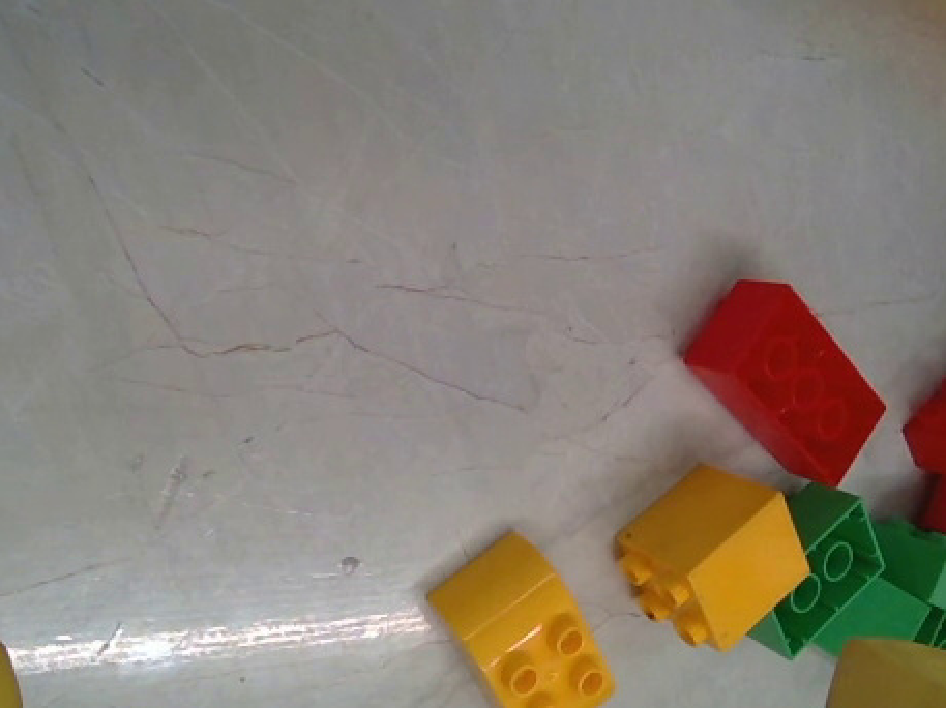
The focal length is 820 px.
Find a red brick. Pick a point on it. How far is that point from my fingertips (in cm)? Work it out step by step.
Where the fingertips would meet: pixel (423, 684), depth ≈ 9.3 cm
Red brick: pixel (785, 377), depth ≈ 23.6 cm
Ahead = object depth - fingertip depth = 23.6 - 9.3 = 14.3 cm
Right of the fingertips ≈ 10.7 cm
Down from the fingertips ≈ -3.5 cm
Distance = √(ahead² + right² + down²) = √(14.3² + 10.7² + (-3.5)²) = 18.2 cm
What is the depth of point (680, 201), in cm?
23.5
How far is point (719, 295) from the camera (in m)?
0.247
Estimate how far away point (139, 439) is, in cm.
18.3
